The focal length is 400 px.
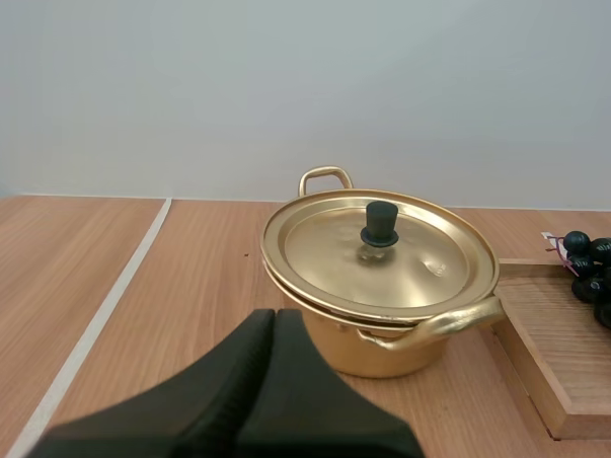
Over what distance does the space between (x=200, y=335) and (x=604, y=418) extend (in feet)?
0.890

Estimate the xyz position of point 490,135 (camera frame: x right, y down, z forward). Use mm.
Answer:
(216, -110, 449)

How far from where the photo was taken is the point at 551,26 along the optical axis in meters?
0.387

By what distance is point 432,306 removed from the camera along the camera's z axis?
229 mm

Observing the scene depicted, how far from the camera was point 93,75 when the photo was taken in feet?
1.370

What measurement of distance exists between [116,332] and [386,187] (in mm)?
332

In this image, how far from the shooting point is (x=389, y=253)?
0.886 ft

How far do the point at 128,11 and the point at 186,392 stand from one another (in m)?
0.426

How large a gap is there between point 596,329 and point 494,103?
0.255 m

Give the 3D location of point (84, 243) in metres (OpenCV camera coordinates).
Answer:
(-0.225, 0.015, 0.407)

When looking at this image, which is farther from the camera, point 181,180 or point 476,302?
point 181,180

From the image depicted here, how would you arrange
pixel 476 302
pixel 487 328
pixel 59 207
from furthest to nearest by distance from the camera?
pixel 59 207 > pixel 487 328 > pixel 476 302

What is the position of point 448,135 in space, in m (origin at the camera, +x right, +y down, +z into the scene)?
(0.166, -0.109, 0.450)

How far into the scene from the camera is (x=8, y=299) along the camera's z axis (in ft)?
1.098

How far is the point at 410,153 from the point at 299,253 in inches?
9.81

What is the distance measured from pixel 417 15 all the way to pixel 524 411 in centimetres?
35.9

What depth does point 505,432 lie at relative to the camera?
240mm

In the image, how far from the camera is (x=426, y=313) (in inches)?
8.66

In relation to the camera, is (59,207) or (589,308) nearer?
(589,308)

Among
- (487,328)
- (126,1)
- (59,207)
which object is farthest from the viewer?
(59,207)

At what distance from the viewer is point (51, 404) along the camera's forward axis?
0.252 metres

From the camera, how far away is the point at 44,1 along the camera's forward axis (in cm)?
38.2

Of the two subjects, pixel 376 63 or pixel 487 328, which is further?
pixel 376 63
